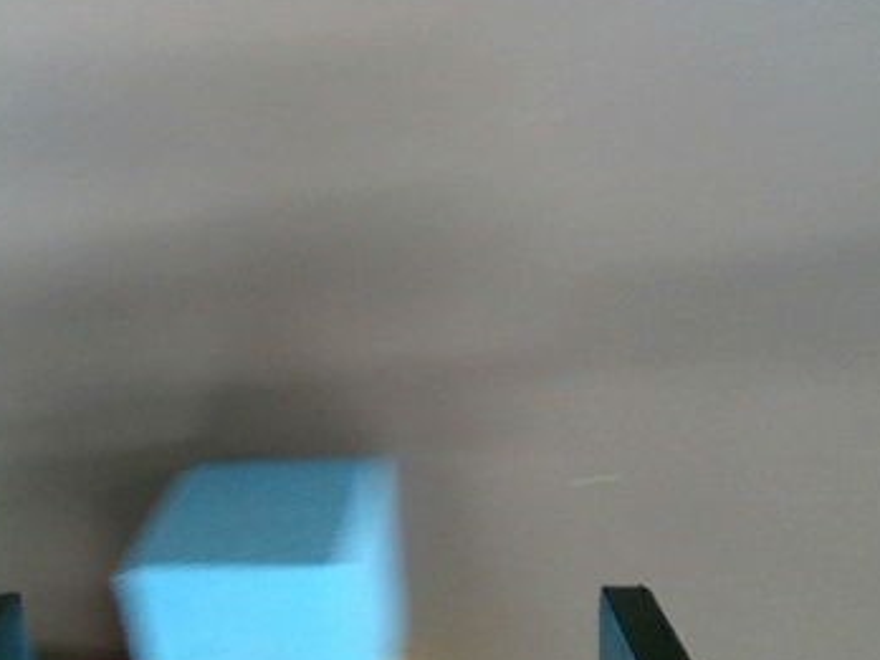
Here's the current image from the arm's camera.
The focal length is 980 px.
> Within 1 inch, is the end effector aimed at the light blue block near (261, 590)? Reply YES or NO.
NO
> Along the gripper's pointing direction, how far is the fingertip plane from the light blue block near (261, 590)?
~8.0 centimeters
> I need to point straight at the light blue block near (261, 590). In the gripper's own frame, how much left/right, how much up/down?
1.8 centimeters left and 3.6 centimeters down
